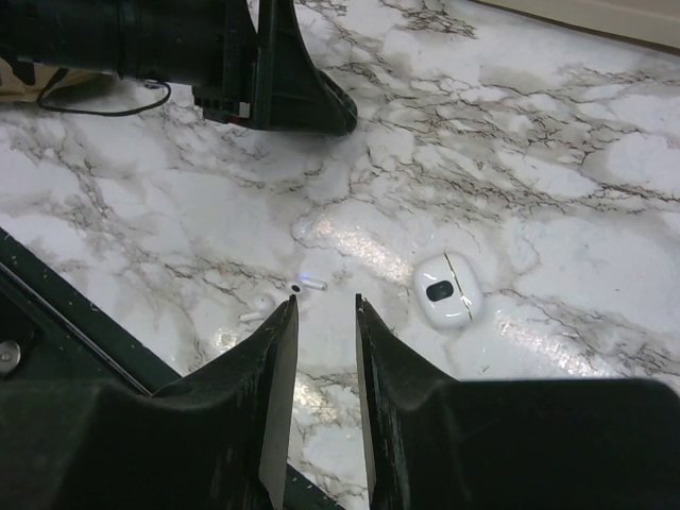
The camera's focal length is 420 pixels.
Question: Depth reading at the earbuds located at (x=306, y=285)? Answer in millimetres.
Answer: The camera is 338 mm from the earbuds located at (x=306, y=285).

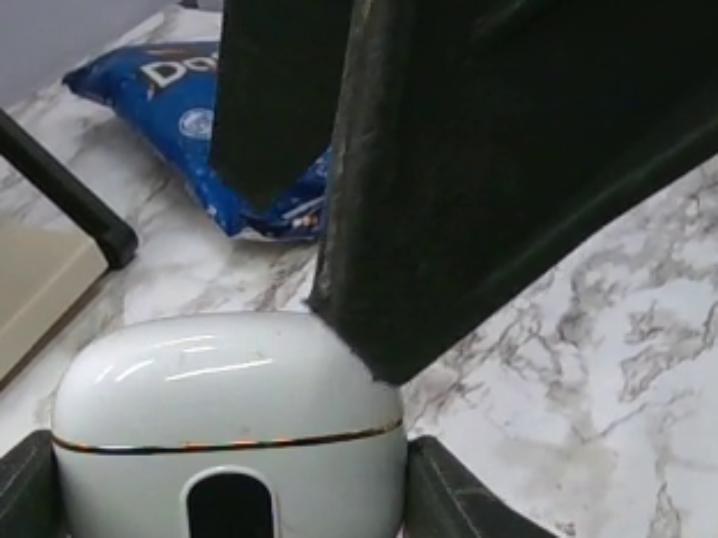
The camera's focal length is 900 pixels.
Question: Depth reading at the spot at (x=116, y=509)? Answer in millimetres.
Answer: The camera is 125 mm from the spot at (x=116, y=509).

